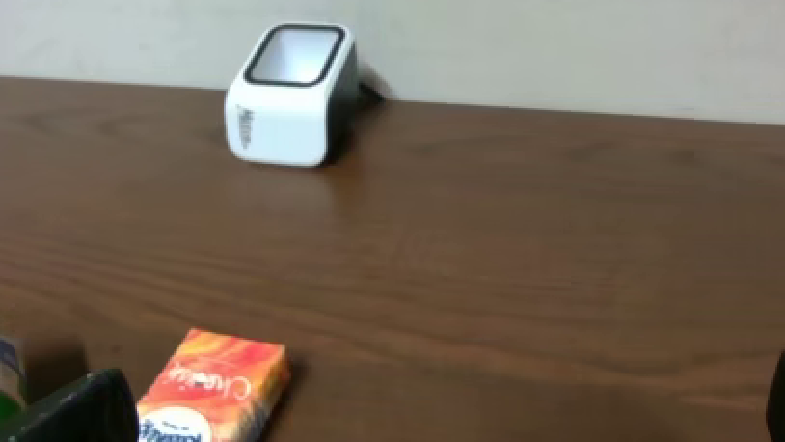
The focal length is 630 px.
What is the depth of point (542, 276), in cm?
39.0
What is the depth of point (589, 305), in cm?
36.6
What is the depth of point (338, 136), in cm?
53.4
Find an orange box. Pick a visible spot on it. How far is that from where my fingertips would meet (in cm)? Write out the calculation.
Where the fingertips would meet: at (440, 418), depth ≈ 9.5 cm
Orange box: at (209, 400), depth ≈ 27.3 cm
Forward = object depth − fingertip depth = 27.3 − 9.5 = 17.8 cm
Right of the fingertips ≈ -10.2 cm
Down from the fingertips ≈ 5.8 cm
Total distance = √(forward² + right² + down²) = √(17.8² + (-10.2)² + 5.8²) = 21.3 cm
